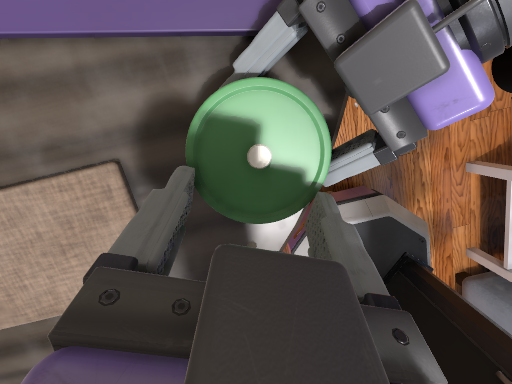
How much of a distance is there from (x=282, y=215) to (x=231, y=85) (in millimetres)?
89

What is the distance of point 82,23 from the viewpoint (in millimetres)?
191

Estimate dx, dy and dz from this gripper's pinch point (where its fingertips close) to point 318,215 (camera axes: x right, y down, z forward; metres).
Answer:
(0.038, 0.010, -0.015)

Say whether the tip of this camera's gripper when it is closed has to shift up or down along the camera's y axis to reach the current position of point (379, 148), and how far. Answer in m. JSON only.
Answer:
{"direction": "up", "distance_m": 0.032}

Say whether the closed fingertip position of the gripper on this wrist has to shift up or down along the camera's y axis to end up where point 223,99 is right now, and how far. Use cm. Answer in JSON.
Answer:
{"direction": "up", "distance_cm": 6.0}

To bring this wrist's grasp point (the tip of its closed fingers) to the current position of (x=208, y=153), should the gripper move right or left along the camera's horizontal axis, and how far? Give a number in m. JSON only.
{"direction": "left", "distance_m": 0.029}

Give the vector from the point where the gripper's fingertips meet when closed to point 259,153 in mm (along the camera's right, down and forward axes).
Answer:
(4, -28, -1)

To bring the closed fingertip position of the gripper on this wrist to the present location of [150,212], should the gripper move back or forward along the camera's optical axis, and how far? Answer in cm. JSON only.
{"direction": "back", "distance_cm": 5.3}

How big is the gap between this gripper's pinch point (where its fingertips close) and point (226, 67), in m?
0.127

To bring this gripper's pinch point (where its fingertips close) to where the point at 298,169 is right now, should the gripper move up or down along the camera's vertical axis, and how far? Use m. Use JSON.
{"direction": "up", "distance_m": 0.019}

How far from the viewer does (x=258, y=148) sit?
15.6 centimetres

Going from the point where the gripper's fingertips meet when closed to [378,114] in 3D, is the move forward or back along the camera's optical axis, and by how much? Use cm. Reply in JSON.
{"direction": "back", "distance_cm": 2.1}

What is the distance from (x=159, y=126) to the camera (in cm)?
22.4

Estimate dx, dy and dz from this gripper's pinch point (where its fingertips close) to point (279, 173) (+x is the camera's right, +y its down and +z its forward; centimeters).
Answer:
(1.7, -1.6, 0.6)

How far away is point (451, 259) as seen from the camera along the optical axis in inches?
45.25

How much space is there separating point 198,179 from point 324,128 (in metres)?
0.087

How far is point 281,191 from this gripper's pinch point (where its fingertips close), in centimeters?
2.1

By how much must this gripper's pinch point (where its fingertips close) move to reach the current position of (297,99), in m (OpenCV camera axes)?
(0.027, -0.060, -0.008)

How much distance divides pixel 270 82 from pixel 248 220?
0.089 m

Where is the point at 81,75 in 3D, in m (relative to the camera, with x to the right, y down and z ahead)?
(-0.149, -0.100, 0.211)
